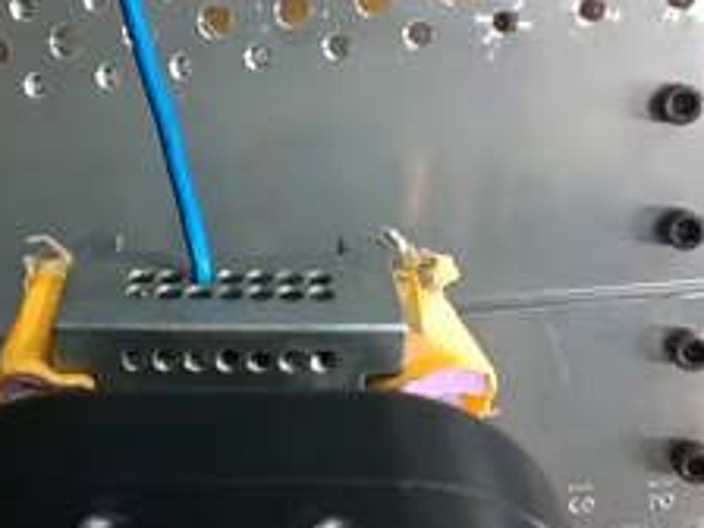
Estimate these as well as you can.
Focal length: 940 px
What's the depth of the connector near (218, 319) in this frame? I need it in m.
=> ~0.111 m
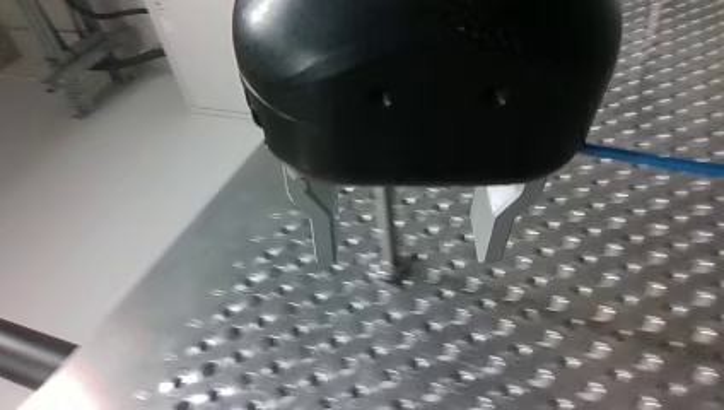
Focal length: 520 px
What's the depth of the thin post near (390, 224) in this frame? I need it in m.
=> ~0.246 m
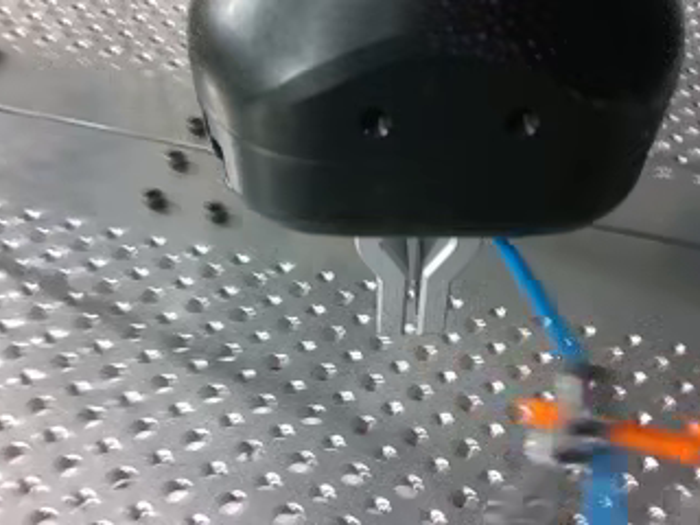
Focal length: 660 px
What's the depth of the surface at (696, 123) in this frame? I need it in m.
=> ~0.409 m
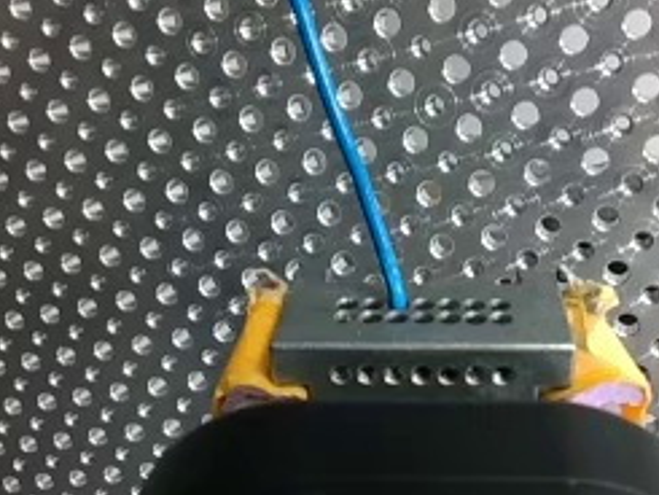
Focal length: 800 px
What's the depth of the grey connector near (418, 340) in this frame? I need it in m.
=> ~0.111 m
